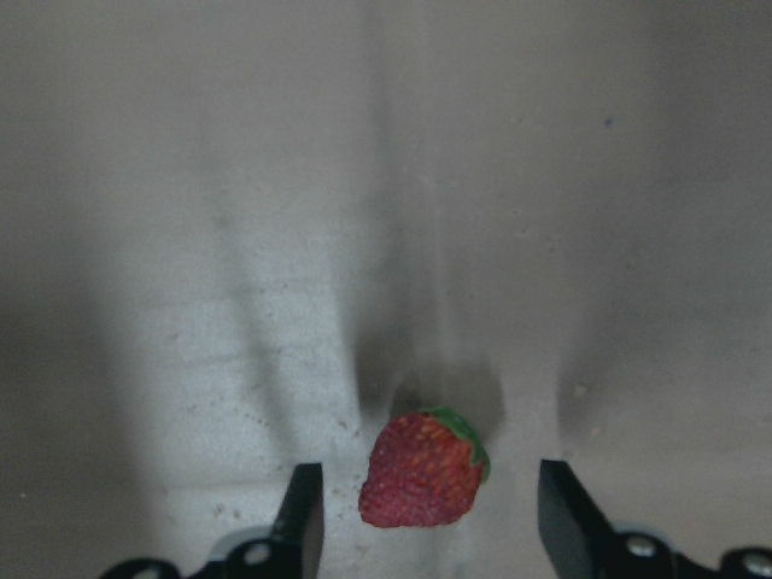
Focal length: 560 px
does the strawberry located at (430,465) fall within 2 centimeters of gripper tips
yes

